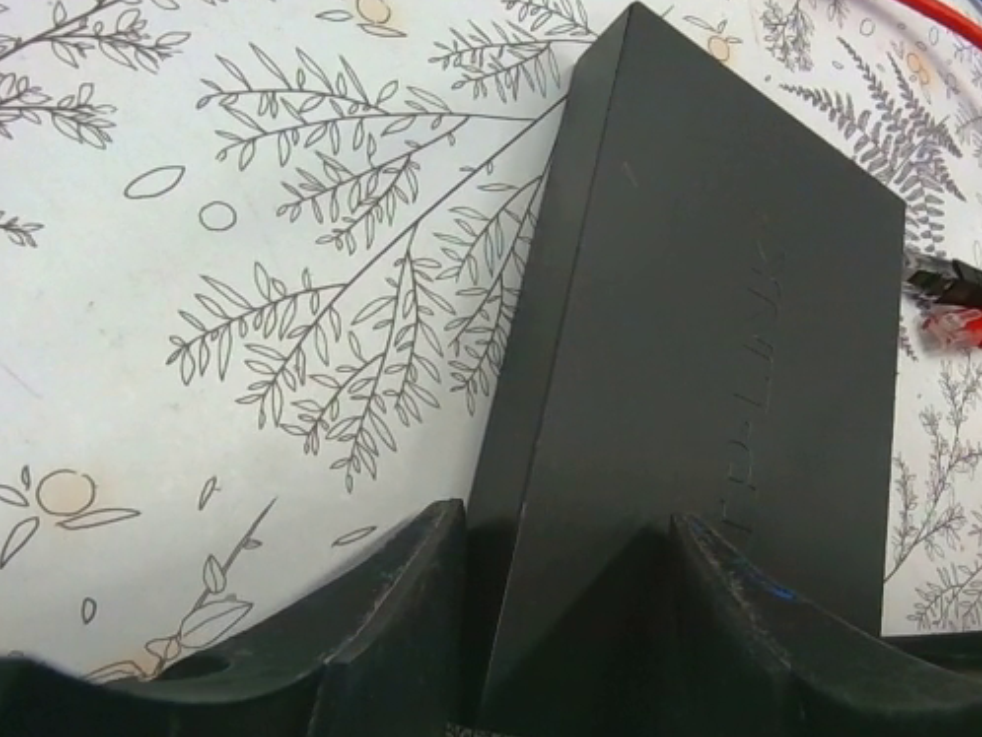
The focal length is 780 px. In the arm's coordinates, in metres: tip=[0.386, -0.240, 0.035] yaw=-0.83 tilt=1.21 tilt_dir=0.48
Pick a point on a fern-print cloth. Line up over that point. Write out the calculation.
Fern-print cloth: pixel (251, 180)
Where the gripper would land: (569, 528)
Error right in the picture ≈ -0.062 m
Error up in the picture ≈ 0.062 m
Picture right, in the arm's axes = (cos(yaw), sin(yaw)) = (cos(-0.83), sin(-0.83)) = (0.675, -0.738)
Picture up, in the arm's axes = (-sin(yaw), cos(yaw)) = (0.738, 0.675)
Move = error right × picture right + error up × picture up = -0.062 × (0.675, -0.738) + 0.062 × (0.738, 0.675) = (0.004, 0.088) m
Target = tip + move = (0.386, -0.240) + (0.004, 0.088) = (0.390, -0.152) m
Distance to move = √(0.004² + 0.088²) = 0.088 m
Already lined up (within 0.02 m)? 0.088 ≥ 0.02, so no
